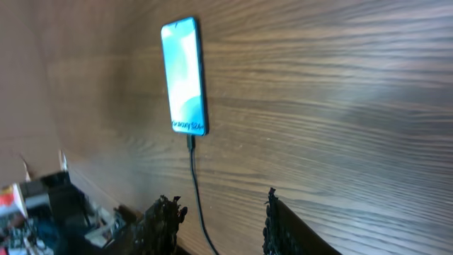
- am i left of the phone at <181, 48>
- no
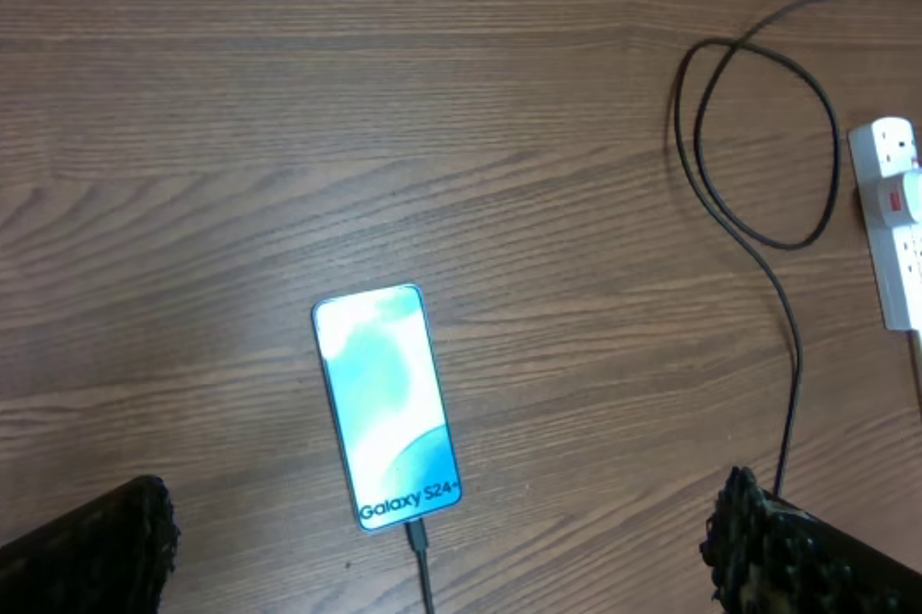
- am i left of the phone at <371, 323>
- no
